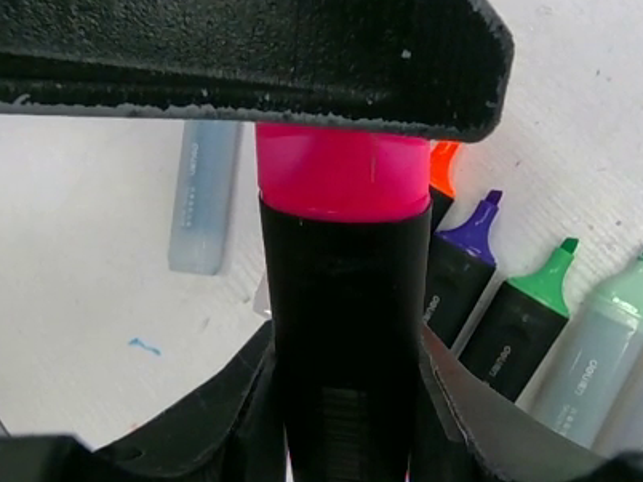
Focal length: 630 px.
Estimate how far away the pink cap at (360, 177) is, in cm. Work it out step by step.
Physical size ≈ 2.6 cm
Edge pixels: (257, 168), (428, 183)
Size in the image = sqrt((428 - 257)^2 + (183 - 168)^2) = 172 px
Distance = focal length * physical size / size in the image = 630 * 2.6 / 172 = 9.5 cm
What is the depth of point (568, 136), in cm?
24.7
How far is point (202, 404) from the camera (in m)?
0.09
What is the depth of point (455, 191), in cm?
25.6
